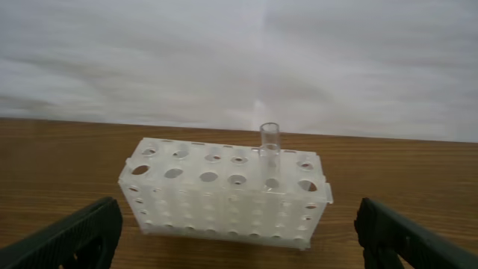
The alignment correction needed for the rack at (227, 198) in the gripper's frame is 11 millimeters left and 78 millimeters down.
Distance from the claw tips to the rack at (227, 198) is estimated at 122 millimeters.
